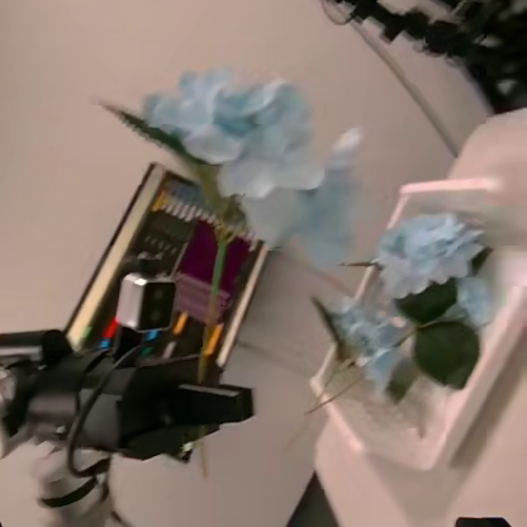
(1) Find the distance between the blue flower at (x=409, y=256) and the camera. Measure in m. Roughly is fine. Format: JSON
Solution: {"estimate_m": 0.67}
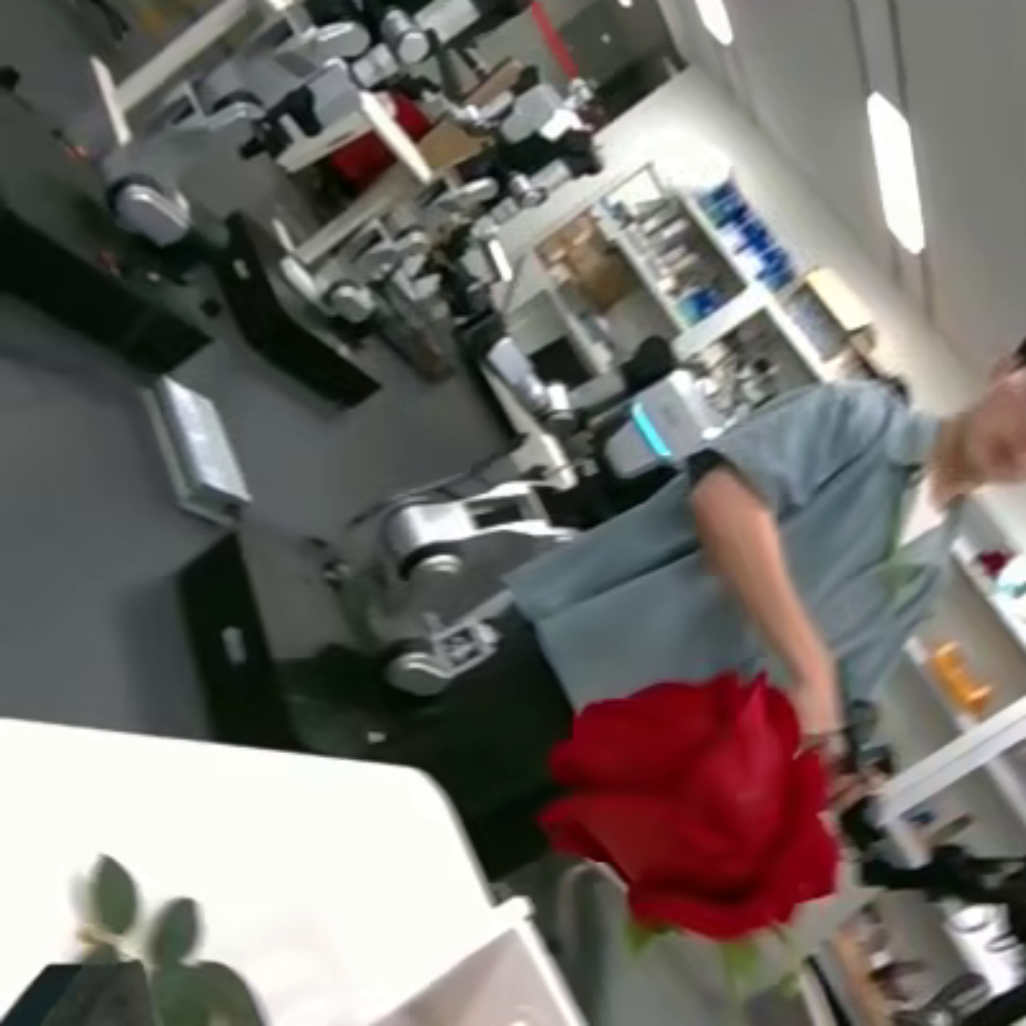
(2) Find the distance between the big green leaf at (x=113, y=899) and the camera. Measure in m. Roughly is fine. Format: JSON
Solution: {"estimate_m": 0.57}
